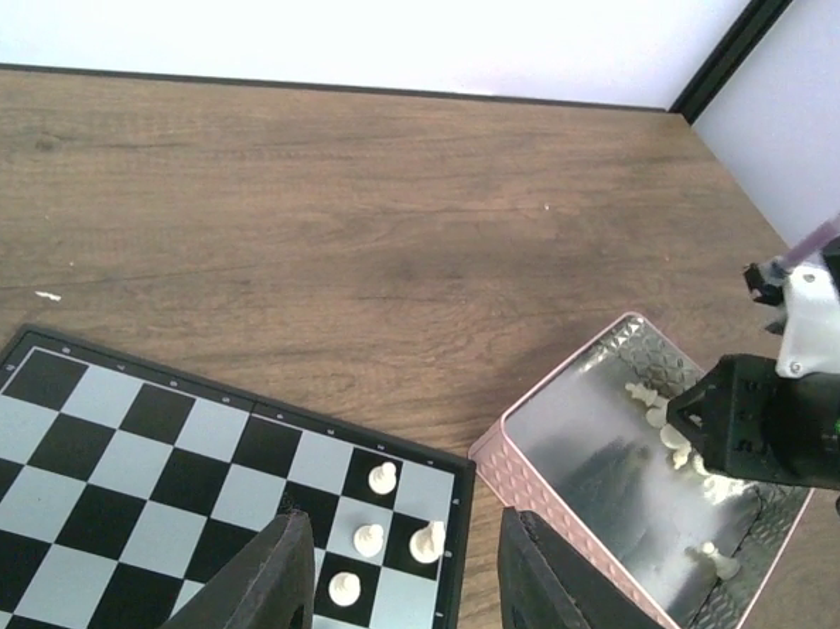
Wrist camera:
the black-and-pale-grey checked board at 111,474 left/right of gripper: left
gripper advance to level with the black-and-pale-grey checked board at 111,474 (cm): 16
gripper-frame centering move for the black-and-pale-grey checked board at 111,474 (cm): left 15 and down 11
